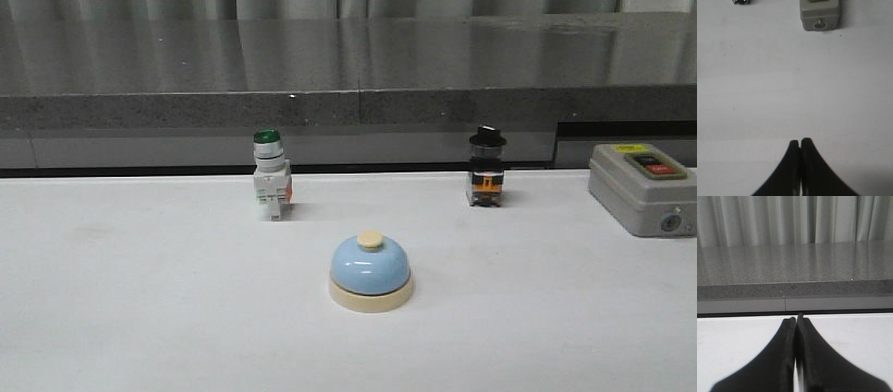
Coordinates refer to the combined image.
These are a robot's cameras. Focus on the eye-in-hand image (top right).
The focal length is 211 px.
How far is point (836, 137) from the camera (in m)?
0.299
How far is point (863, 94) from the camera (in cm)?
31.4
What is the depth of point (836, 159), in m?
0.289
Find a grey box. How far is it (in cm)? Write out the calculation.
Location: (820, 14)
Endpoints: (800, 15), (840, 15)
Size in the image = 840 - 800 = 40 px
Actual size ~ 6.0 cm
Depth = focal length * actual size / size in the image = 211 * 6.0 / 40 = 31.6 cm
